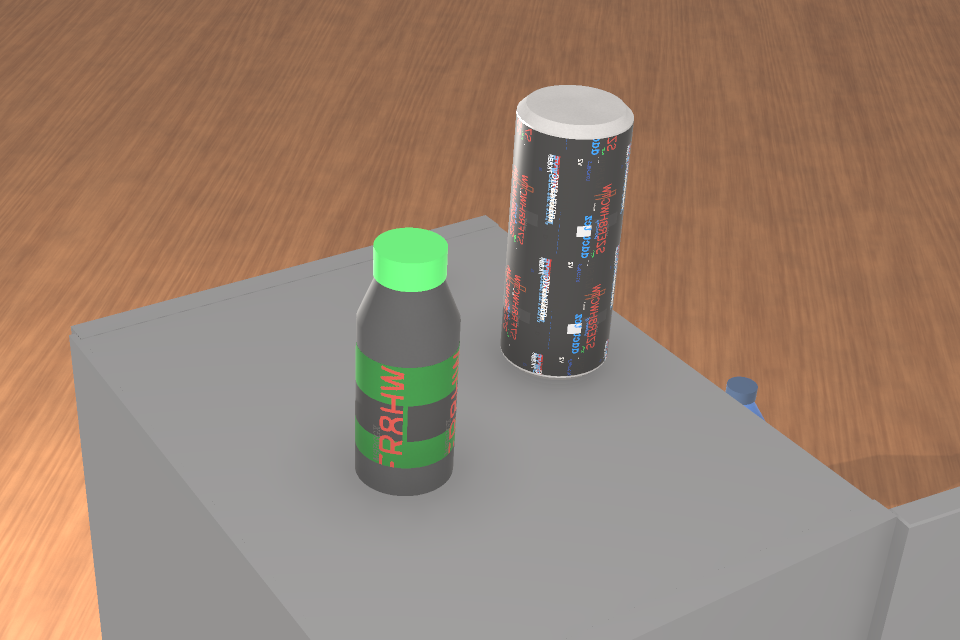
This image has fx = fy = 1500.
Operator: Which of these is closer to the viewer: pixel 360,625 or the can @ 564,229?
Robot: Pixel 360,625, it seems.
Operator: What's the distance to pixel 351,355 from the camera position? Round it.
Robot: Somewhere near 0.74m.
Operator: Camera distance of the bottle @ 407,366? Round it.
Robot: It's about 0.61m away.
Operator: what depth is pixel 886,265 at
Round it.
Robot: Its depth is about 2.01m.
